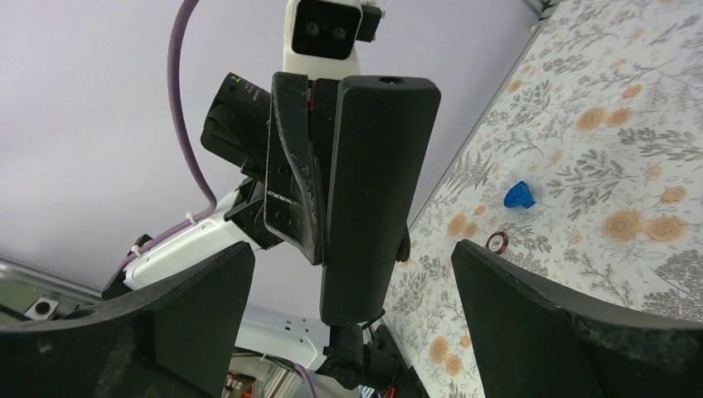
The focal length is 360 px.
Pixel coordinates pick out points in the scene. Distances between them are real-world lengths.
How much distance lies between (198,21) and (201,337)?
711mm

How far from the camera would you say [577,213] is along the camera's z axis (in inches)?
17.85

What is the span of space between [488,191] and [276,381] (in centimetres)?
80.3

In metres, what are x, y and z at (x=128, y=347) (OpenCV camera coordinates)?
(-0.044, 0.028, 0.068)

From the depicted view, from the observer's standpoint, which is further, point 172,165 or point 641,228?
point 172,165

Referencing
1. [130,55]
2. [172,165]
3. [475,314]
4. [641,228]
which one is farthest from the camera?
[172,165]

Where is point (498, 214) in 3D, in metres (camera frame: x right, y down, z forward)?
(0.231, 0.018, 0.574)

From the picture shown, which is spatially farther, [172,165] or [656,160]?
[172,165]

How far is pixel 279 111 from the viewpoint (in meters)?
0.21

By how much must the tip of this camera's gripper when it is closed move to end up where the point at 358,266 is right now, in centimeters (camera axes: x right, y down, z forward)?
(0.3, 1.4, 3.5)

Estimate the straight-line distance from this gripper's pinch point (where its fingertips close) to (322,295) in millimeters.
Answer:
66

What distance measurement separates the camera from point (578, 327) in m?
0.07

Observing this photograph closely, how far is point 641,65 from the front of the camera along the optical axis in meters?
0.47

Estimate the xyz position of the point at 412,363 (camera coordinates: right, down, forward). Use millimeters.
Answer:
(94, 262, 583)

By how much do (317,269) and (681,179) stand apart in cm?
68.6

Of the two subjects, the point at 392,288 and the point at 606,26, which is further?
the point at 392,288

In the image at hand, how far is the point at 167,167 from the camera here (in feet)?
2.36

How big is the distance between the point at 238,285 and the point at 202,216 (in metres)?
0.29

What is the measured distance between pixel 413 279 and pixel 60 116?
722 mm

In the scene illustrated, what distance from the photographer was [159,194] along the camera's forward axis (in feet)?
2.40

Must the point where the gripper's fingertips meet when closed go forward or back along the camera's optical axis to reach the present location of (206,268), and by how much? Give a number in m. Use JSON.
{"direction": "back", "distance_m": 0.042}

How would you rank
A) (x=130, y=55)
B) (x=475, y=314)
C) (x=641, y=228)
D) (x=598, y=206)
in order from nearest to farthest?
(x=475, y=314), (x=641, y=228), (x=598, y=206), (x=130, y=55)

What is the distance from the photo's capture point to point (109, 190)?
2.318 feet

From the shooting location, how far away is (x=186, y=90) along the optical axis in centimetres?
68.5

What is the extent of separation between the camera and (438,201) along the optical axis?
0.74 m

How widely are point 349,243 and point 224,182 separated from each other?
643 millimetres

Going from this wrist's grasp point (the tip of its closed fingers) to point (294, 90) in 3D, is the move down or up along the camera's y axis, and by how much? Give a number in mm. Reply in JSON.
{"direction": "up", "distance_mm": 87}
